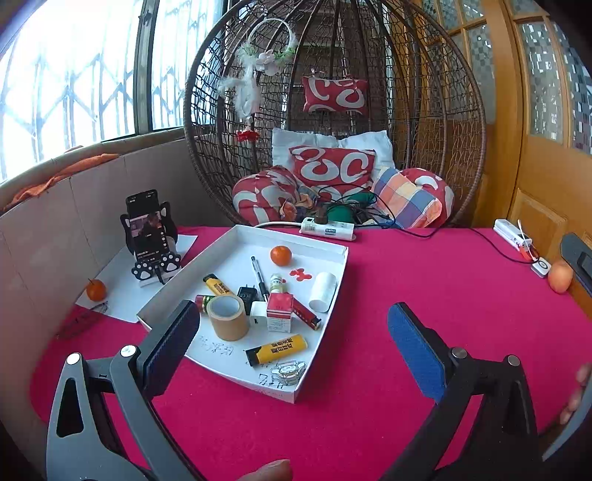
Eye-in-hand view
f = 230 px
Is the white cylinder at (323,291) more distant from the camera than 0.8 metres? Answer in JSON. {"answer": false}
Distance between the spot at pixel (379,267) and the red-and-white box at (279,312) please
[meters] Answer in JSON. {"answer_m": 0.251}
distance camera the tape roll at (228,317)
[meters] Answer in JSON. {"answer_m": 0.271}
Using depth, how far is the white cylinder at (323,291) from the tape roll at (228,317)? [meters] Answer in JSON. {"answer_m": 0.145}
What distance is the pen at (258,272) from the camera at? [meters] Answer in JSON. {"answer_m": 0.415}
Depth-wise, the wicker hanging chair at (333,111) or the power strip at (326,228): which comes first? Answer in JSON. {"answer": "power strip"}
